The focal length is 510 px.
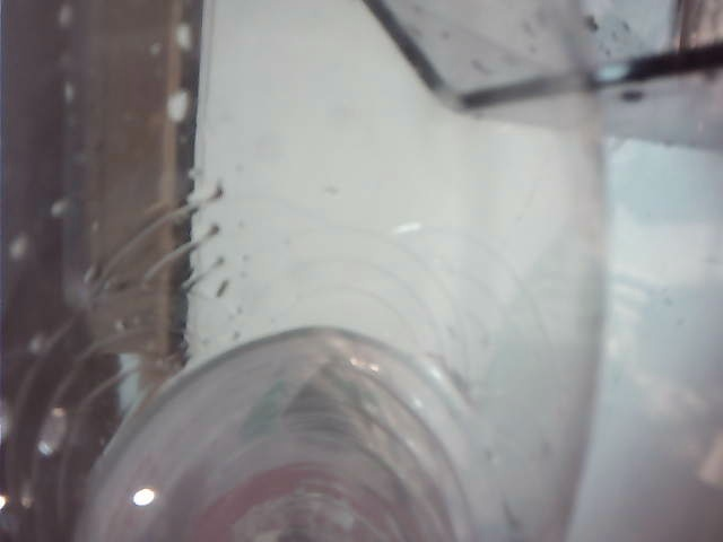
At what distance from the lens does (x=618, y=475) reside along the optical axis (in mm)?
152

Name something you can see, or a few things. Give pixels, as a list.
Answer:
- white table (373,169)
- clear ribbed mineral water bottle (339,452)

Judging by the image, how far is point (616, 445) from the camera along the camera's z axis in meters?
0.153

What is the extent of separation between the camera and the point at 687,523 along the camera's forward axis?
0.451ft

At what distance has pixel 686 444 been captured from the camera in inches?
5.43
